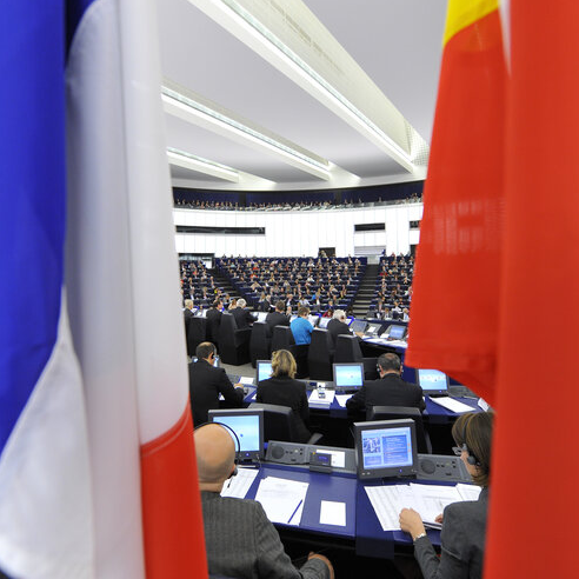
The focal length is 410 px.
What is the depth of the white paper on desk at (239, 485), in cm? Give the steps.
Edge pixels: (221, 495), (258, 469)
Real size ≈ 29.7 cm
Size in the image = √((258 − 221)² + (495 − 469)²) = 45 px
Distance from the camera = focal length × real size ÷ size in the image = 410 × 29.7 ÷ 45 = 270.6 cm
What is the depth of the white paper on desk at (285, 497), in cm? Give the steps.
Edge pixels: (255, 496), (303, 506)
Real size ≈ 30.5 cm
Size in the image = √((303 − 255)² + (506 − 496)²) = 49 px
Distance from the camera = focal length × real size ÷ size in the image = 410 × 30.5 ÷ 49 = 255.2 cm
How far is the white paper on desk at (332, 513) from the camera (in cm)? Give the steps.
Edge pixels: (332, 500), (332, 526)
Real size ≈ 14.7 cm
Size in the image = 526 − 500 = 26 px
Distance from the camera = focal length × real size ÷ size in the image = 410 × 14.7 ÷ 26 = 231.8 cm
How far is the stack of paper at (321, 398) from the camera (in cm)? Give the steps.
Edge pixels: (308, 398), (334, 398)
Real size ≈ 29.5 cm
Size in the image = 334 − 308 = 26 px
Distance from the camera = focal length × real size ÷ size in the image = 410 × 29.5 ÷ 26 = 465.2 cm
